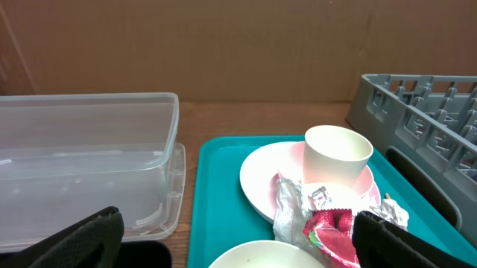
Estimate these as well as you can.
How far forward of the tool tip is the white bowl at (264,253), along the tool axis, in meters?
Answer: 0.078 m.
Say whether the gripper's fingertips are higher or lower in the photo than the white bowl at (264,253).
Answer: Higher.
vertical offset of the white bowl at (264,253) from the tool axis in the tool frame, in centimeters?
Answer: 12.0 cm down.
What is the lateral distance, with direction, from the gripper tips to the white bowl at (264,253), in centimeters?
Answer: 2.3 cm to the right.
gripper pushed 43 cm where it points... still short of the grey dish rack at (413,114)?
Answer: No.
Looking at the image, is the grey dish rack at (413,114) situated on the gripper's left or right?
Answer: Right.
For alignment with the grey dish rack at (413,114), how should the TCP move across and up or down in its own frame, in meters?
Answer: 0.262 m to the right, then 0.059 m down.
